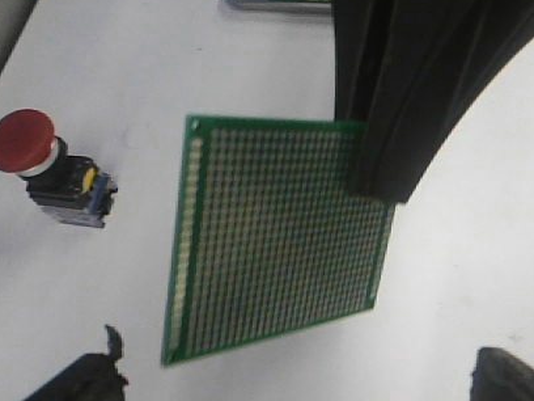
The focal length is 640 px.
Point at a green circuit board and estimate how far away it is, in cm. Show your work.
Location: (280, 249)
Opposite edges: (273, 336), (292, 121)
Span in pixels = sqrt((292 - 273)**2 + (336 - 121)**2) = 216 px
True span ~ 5.5 cm
Distance = focal length * true span / span in pixels = 640 * 5.5 / 216 = 16.3 cm
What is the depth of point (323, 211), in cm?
16.5
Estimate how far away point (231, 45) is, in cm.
43.7
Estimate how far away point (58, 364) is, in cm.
36.5
